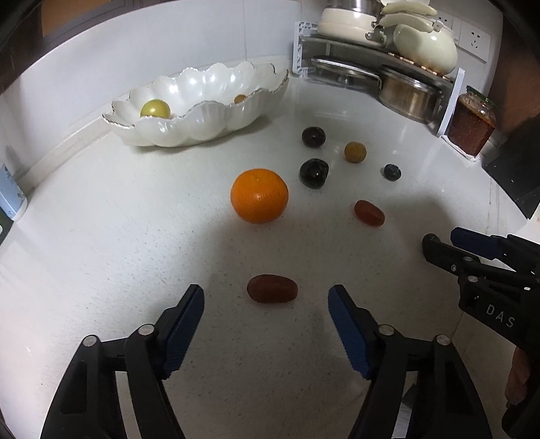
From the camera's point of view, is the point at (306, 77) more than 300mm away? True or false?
True.
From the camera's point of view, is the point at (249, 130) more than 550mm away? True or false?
False.
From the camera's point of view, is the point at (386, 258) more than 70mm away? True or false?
True.
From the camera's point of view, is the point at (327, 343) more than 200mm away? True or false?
False.
